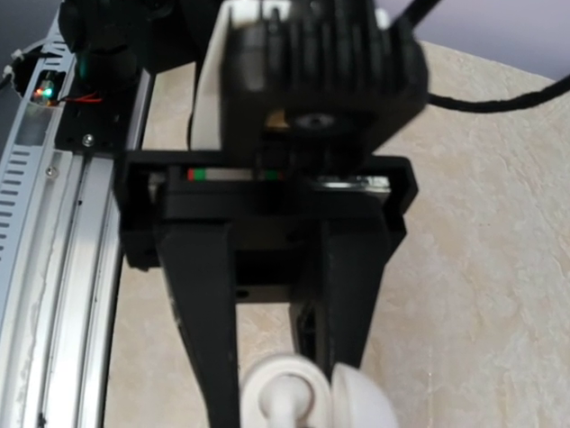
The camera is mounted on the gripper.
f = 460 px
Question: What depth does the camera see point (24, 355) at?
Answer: That's 13.0 in.

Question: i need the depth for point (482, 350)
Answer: Its depth is about 17.4 in.

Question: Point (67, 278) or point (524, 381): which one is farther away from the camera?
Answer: My answer is point (524, 381).

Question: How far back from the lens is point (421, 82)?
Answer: It's roughly 2.7 in from the lens.

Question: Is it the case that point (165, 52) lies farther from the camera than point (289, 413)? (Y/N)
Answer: Y

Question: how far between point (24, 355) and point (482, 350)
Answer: Best guess: 16.8 in.

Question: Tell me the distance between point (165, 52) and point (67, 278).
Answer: They're about 9.3 in apart.

